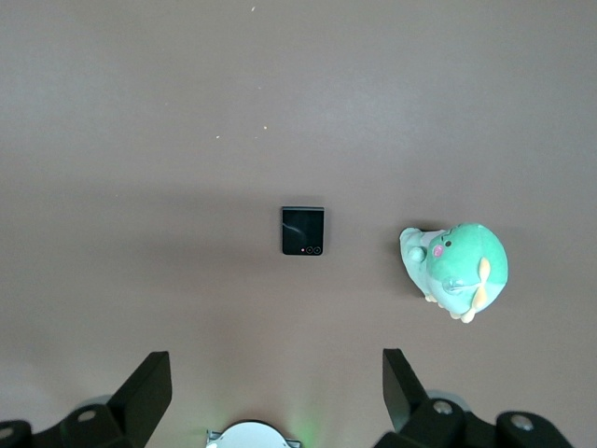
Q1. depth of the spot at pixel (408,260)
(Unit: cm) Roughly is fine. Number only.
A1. 57

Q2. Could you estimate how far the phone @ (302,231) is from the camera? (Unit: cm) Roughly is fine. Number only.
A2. 62

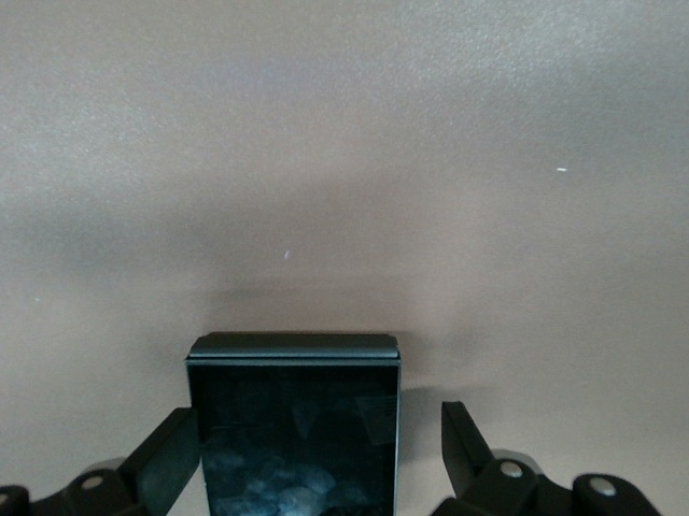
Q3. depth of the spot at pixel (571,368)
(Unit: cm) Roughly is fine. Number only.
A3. 16

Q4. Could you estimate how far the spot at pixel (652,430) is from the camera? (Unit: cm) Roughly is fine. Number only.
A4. 16

